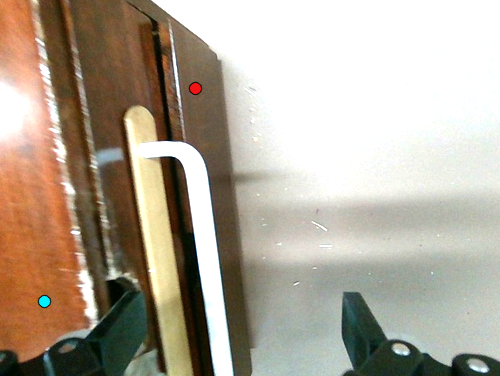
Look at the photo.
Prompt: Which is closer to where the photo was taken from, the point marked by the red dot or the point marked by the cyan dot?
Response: Going with the point marked by the cyan dot.

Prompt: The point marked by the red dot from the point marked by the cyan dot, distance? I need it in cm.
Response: Best guess: 16.4 cm.

